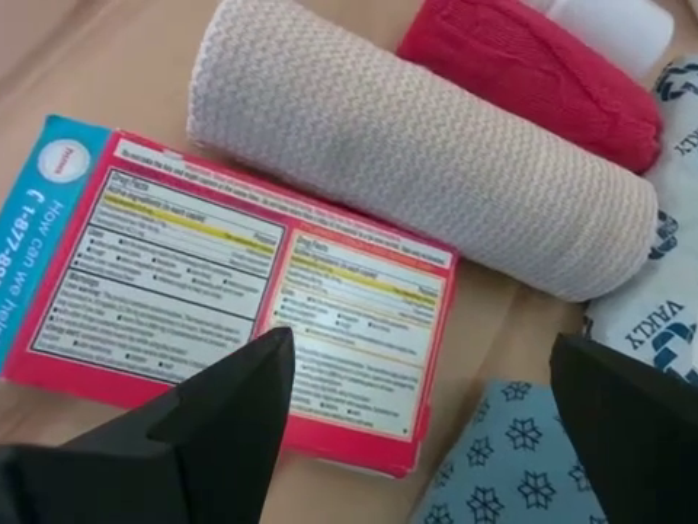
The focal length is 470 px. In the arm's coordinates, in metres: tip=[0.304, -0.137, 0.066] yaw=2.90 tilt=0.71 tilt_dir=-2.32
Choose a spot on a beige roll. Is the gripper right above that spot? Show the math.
Beige roll: pixel (420, 147)
Spot straight below the gripper: (360, 359)
Gap right in the picture ≈ 0.008 m
Gap up in the picture ≈ 0.062 m
Picture right, in the arm's axes = (cos(yaw), sin(yaw)) = (cos(2.90), sin(2.90)) = (-0.971, 0.239)
Picture up, in the arm's axes = (-sin(yaw), cos(yaw)) = (-0.239, -0.971)
Move = gap right × picture right + gap up × picture up = 0.008 × (-0.971, 0.239) + 0.062 × (-0.239, -0.971) = (-0.023, -0.058) m
Target = tip + move = (0.304, -0.137) + (-0.023, -0.058) = (0.281, -0.195) m
Distance to move = √((-0.023)² + (-0.058)²) = 0.062 m
Lined up (within 0.02 m)? 0.062 ≥ 0.02, so no
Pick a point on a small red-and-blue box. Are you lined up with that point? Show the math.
Small red-and-blue box: pixel (202, 284)
Spot straight below the gripper: (360, 359)
Gap right in the picture ≈ -0.048 m
Gap up in the picture ≈ 0.021 m
Picture right, in the arm's axes = (cos(yaw), sin(yaw)) = (cos(2.90), sin(2.90)) = (-0.971, 0.239)
Picture up, in the arm's axes = (-sin(yaw), cos(yaw)) = (-0.239, -0.971)
Move = gap right × picture right + gap up × picture up = -0.048 × (-0.971, 0.239) + 0.021 × (-0.239, -0.971) = (0.042, -0.032) m
Target = tip + move = (0.304, -0.137) + (0.042, -0.032) = (0.346, -0.169) m
Distance to move = √(0.042² + (-0.032)²) = 0.053 m
Lined up (within 0.02 m)? 0.053 ≥ 0.02, so no
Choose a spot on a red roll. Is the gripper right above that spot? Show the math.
Red roll: pixel (537, 66)
Spot straight below the gripper: (360, 359)
Gap right in the picture ≈ 0.066 m
Gap up in the picture ≈ 0.113 m
Picture right, in the arm's axes = (cos(yaw), sin(yaw)) = (cos(2.90), sin(2.90)) = (-0.971, 0.239)
Picture up, in the arm's axes = (-sin(yaw), cos(yaw)) = (-0.239, -0.971)
Move = gap right × picture right + gap up × picture up = 0.066 × (-0.971, 0.239) + 0.113 × (-0.239, -0.971) = (-0.091, -0.094) m
Target = tip + move = (0.304, -0.137) + (-0.091, -0.094) = (0.213, -0.231) m
Distance to move = √((-0.091)² + (-0.094)²) = 0.131 m
Lined up (within 0.02 m)? 0.131 ≥ 0.02, so no
